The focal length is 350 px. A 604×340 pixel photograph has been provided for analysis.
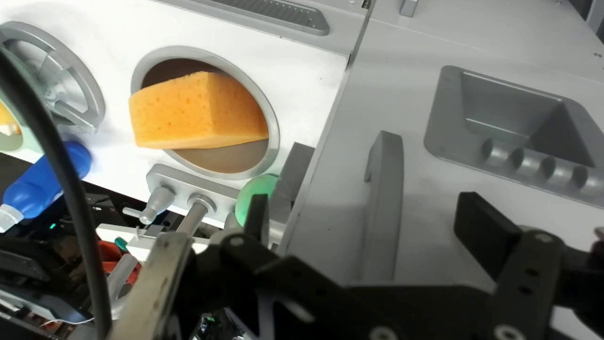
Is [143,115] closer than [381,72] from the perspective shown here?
No

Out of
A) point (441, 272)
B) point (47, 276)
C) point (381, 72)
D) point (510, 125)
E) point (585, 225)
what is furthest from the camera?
point (47, 276)

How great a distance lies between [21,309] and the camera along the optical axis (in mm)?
1769

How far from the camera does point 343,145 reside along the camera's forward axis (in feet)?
0.672

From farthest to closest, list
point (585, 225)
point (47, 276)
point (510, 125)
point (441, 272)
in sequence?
point (47, 276), point (510, 125), point (585, 225), point (441, 272)

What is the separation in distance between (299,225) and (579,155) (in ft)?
0.687

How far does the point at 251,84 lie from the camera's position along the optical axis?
0.996 feet

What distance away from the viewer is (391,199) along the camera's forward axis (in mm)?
149

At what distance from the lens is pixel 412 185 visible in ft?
0.618

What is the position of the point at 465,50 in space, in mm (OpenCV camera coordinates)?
(152, -111, 321)

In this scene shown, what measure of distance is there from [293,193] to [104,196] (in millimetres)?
1485

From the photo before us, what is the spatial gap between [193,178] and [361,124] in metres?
0.259

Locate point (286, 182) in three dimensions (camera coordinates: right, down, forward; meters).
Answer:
(-0.010, 0.007, 0.220)

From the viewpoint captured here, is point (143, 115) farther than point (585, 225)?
Yes

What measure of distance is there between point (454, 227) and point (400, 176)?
38 millimetres

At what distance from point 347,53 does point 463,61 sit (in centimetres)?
11.2

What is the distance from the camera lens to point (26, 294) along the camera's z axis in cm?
166.4

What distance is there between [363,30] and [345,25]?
0.057ft

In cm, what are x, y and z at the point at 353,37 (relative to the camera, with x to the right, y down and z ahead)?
(4.4, -11.3, 29.4)

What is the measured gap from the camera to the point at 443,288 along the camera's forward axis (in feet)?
0.316

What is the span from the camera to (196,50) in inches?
11.87

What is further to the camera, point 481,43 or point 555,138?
point 481,43

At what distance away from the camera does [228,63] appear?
0.978ft
